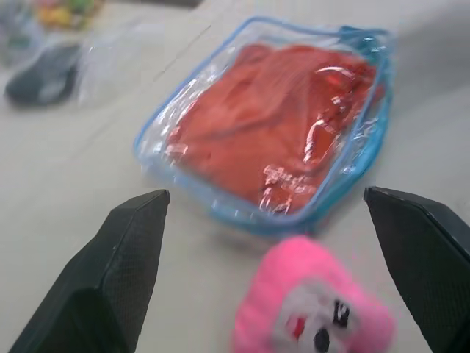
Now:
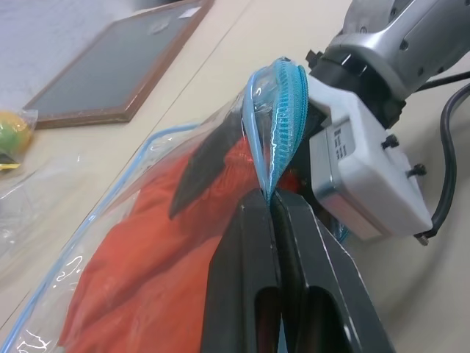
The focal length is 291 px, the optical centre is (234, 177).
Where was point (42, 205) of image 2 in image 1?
[122, 64]
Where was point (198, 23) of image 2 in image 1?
out of view
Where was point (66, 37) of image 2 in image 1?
out of view
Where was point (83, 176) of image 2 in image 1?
[157, 46]
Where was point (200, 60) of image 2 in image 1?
out of view
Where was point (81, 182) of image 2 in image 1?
[155, 51]
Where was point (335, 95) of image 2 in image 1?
out of view
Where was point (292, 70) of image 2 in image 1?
out of view
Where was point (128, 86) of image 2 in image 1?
out of view
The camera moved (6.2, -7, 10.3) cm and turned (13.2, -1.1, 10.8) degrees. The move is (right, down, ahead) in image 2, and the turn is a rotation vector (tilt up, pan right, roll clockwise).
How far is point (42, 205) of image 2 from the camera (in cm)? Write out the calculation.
In image 1: (122, 64)
Lens distortion: small
With the camera's turn undone = (122, 64) rotated by (-13.2, 1.1, -10.8) degrees = (122, 157)
Shift in x = 122 - 42 = 80 px
Pixels from centre = 122 - 234 = -112 px
Depth = (focal length * move right - pixels from centre * move ahead) / shift = (291 * 6.2 - (-112) * 10.3) / 80 = (1804.2 - (-1153.6)) / 80 = 2957.8 / 80 = 37.0 cm
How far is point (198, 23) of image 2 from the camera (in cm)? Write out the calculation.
In image 1: out of view, so can't triangulate
Estimated depth: about 61.2 cm
